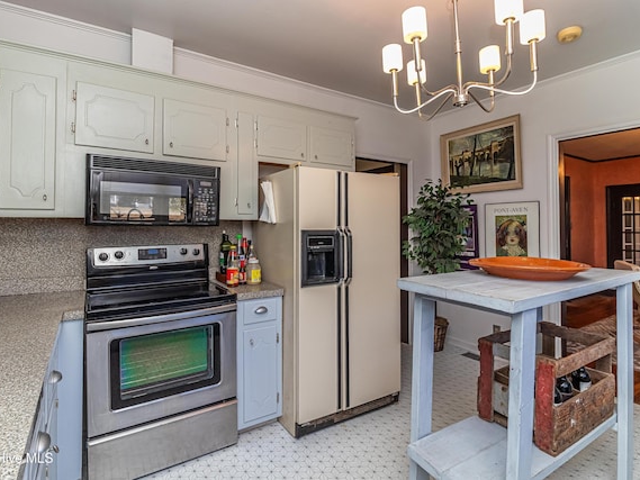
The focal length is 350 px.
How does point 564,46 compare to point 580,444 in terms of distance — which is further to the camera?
point 564,46

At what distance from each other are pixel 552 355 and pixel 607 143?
14.8ft

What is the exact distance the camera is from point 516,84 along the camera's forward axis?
10.4 ft

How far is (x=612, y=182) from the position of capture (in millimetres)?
6055

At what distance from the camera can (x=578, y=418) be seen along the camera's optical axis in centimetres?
130

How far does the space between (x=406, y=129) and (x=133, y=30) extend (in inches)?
107

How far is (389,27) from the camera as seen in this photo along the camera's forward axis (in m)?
2.23

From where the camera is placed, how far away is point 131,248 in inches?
85.3

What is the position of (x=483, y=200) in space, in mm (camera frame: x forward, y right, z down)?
(3646, 1694, -410)

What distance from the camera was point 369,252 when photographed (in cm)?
246

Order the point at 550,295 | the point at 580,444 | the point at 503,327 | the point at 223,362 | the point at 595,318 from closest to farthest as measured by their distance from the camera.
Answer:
the point at 550,295, the point at 580,444, the point at 223,362, the point at 503,327, the point at 595,318

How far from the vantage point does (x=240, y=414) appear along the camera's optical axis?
2133 mm

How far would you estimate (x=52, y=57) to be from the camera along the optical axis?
1822mm

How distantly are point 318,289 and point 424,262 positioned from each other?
1546 millimetres

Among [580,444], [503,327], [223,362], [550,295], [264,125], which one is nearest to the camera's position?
[550,295]

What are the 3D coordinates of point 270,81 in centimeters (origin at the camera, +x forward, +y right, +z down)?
(290, -42, -134)

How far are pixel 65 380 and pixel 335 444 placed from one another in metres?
1.53

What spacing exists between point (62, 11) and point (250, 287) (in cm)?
204

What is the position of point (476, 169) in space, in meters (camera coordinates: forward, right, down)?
(3.65, 1.63, -0.74)

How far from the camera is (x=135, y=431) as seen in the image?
69.6 inches

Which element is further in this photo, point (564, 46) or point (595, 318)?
point (595, 318)

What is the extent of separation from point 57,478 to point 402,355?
286 centimetres

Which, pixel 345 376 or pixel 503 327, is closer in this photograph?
pixel 345 376
